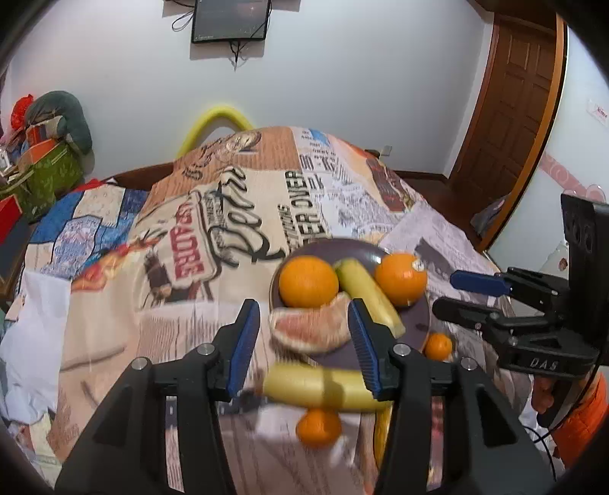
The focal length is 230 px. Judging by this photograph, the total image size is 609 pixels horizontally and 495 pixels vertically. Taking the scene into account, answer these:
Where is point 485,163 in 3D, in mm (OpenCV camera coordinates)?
(1619, -735, 1542)

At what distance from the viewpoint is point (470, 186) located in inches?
69.50

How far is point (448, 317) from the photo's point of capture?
141 millimetres

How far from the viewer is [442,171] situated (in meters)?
2.080

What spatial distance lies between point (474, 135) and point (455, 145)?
10.75 inches

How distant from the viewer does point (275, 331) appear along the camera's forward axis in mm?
182

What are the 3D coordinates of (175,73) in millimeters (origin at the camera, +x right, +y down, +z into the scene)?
(-712, -943, 875)

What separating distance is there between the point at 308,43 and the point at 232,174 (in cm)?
118.2

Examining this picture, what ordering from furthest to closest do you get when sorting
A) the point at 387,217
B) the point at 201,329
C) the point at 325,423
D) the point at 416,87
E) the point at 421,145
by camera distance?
the point at 421,145
the point at 416,87
the point at 387,217
the point at 201,329
the point at 325,423

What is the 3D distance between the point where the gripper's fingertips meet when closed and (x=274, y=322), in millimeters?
65

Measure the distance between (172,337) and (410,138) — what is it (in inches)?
81.19

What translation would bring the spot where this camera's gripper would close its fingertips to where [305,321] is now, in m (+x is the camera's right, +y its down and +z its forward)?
(0.001, 0.031, 0.065)

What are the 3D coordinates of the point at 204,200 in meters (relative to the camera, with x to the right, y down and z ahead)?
(-0.166, -0.074, 0.357)

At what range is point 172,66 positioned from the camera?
838 mm

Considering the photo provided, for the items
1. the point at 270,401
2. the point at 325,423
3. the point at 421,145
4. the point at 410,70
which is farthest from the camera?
the point at 421,145

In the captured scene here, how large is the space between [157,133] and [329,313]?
1446 millimetres

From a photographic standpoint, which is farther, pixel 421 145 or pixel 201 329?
pixel 421 145

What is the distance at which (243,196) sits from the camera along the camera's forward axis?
42.2cm

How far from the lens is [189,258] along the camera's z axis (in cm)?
28.5

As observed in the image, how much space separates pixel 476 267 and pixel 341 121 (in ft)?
4.588

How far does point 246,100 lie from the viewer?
1153mm

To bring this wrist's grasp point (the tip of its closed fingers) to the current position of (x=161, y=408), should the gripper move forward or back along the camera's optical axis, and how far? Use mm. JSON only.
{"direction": "back", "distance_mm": 78}

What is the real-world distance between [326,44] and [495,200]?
1803 millimetres

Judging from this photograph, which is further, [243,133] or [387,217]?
[243,133]

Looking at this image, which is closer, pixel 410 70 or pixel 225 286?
pixel 225 286

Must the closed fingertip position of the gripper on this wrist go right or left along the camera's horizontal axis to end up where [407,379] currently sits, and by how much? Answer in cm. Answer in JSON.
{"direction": "right", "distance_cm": 3.2}

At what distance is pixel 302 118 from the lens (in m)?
1.346
